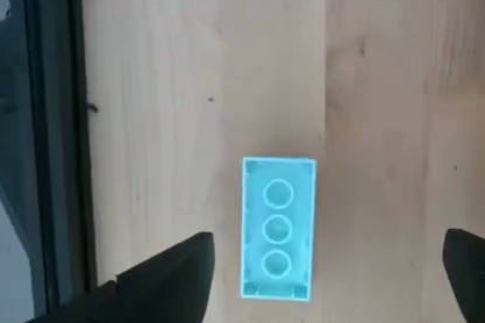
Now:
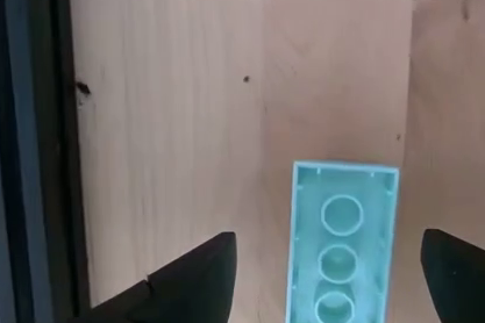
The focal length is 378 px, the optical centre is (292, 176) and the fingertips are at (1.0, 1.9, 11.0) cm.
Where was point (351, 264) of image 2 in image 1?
[287, 229]
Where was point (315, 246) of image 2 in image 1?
[261, 217]
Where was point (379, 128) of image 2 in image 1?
[305, 131]
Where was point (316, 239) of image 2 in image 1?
[261, 212]
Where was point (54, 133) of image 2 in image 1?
[72, 142]
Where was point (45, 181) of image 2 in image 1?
[67, 176]
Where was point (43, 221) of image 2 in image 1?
[65, 204]
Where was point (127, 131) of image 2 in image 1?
[125, 139]
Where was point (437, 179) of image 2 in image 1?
[349, 167]
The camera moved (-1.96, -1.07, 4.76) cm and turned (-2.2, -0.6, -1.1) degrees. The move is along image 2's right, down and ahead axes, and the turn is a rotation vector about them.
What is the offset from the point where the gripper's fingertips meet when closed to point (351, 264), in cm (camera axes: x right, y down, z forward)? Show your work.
In image 1: (287, 229)
Lens distortion: small
Corrected for the turn = (287, 229) rotated by (2.2, 0.6, 1.1) degrees = (290, 214)
Shift in x = 290 - 351 = -61 px
Pixels from centre = 290 - 292 = -2 px
Depth = (focal length * move right - pixels from centre * move ahead) / shift = (378 * (-1.96) - (-2) * 4.76) / (-61) = (-740.88 - (-9.52)) / (-61) = -731.36 / (-61) = 12.0 cm
Right of the camera = (x - centre x) * depth / focal length = (351 - 292) * 12.0 / 378 = 1.9 cm
Down from the camera = (y - centre y) * depth / focal length = (264 - 176) * 12.0 / 378 = 2.8 cm
Offset = (right, down, depth) - fingertips = (1.9, 2.8, 12.0) - (1.0, 1.9, 11.0) = (0.9, 0.9, 1.0) cm
Would the fingertips close on that exact spot? maybe
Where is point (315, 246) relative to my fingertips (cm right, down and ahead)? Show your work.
In image 1: (261, 217)
Lens distortion: small
Corrected for the turn = (261, 217) rotated by (2.2, 0.6, 1.1) degrees = (264, 202)
Shift in x = 264 - 315 = -51 px
Pixels from centre = 264 - 292 = -28 px
Depth = (focal length * move right - pixels from centre * move ahead) / shift = (378 * (-1.96) - (-28) * 4.76) / (-51) = (-740.88 - (-133.28)) / (-51) = -607.6 / (-51) = 11.9 cm
Right of the camera = (x - centre x) * depth / focal length = (315 - 292) * 11.9 / 378 = 0.7 cm
Down from the camera = (y - centre y) * depth / focal length = (246 - 176) * 11.9 / 378 = 2.2 cm
Offset = (right, down, depth) - fingertips = (0.7, 2.2, 11.9) - (1.0, 1.9, 11.0) = (-0.3, 0.3, 0.9) cm
Would the fingertips close on that exact spot? maybe
